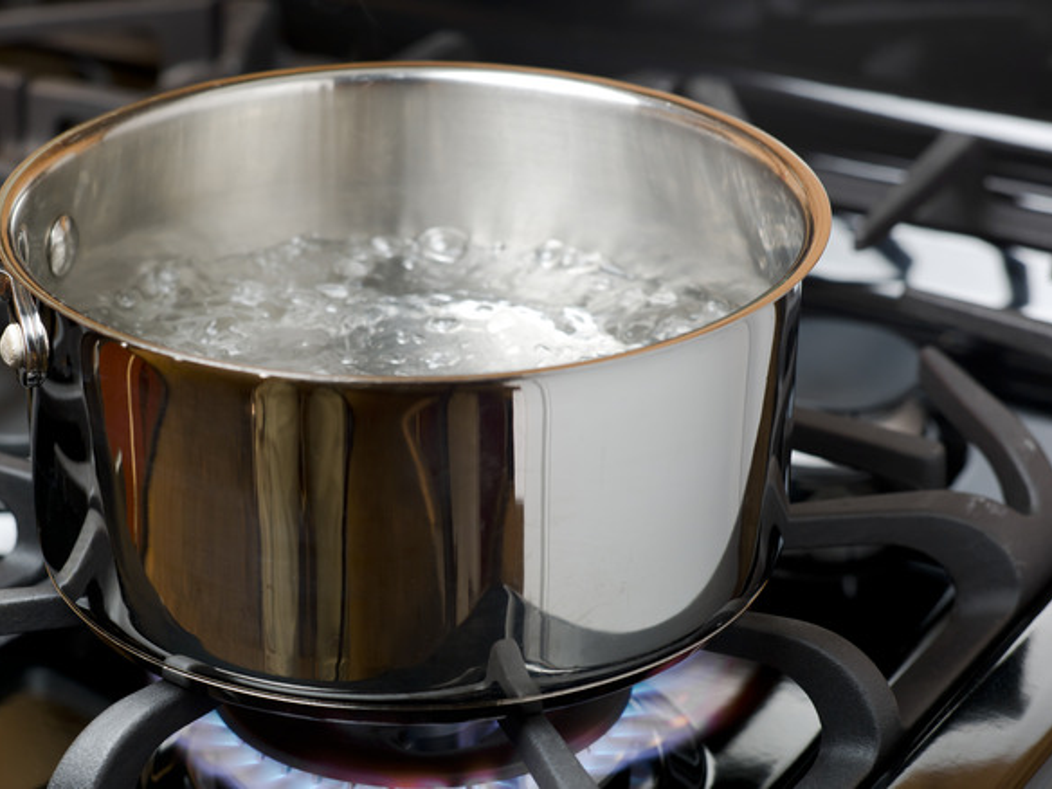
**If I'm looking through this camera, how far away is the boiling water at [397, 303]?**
About 59.9 centimeters from the camera.

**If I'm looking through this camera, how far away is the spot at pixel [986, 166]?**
About 71.1 centimeters from the camera.

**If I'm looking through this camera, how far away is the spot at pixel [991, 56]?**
About 74.1 centimeters from the camera.

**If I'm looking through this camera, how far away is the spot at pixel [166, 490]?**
About 46.4 centimeters from the camera.

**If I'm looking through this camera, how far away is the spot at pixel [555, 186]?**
About 59.7 centimeters from the camera.

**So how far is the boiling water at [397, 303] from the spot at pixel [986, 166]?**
Somewhere around 21.5 centimeters.

